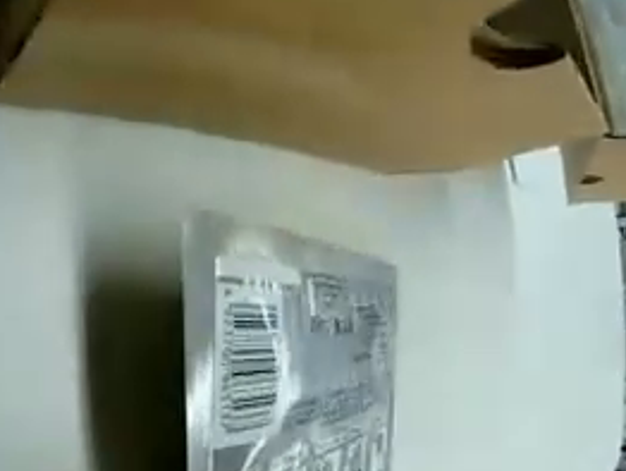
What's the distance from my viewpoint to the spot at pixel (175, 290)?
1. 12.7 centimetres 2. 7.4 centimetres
1.
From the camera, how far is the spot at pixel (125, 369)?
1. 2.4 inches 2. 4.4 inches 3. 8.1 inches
2.
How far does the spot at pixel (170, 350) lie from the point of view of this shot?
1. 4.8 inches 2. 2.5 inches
1.
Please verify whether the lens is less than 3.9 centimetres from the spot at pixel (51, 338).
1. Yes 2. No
2.
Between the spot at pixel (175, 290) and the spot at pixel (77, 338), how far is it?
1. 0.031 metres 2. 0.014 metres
1.
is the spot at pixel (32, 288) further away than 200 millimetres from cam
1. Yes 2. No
2.
